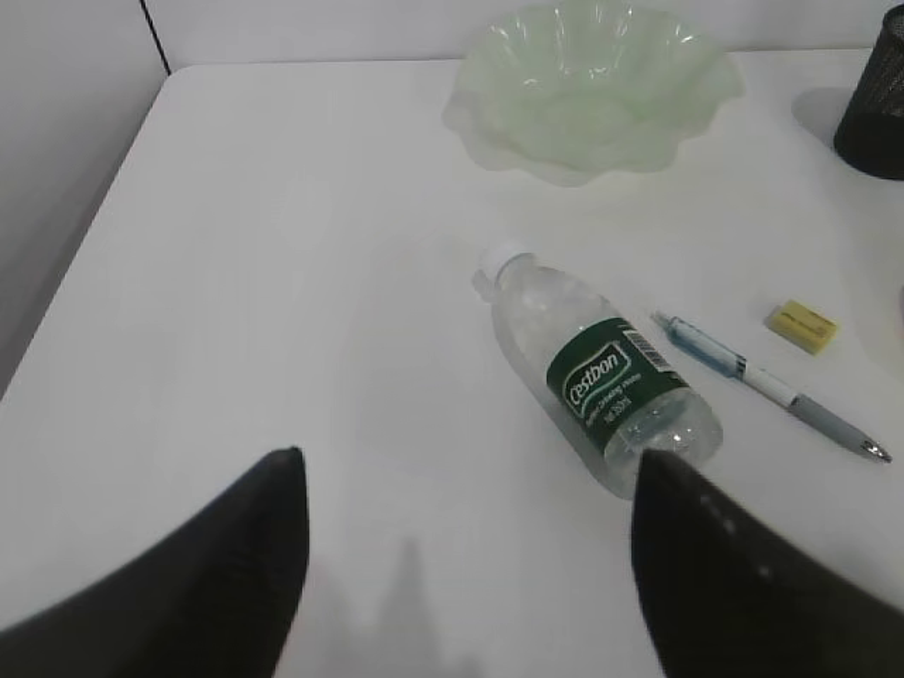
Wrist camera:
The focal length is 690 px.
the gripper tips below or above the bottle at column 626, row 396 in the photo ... below
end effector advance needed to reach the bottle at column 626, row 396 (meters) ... 0.210
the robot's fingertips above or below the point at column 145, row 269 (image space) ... below
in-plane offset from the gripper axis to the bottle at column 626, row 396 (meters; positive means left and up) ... -0.083, -0.091
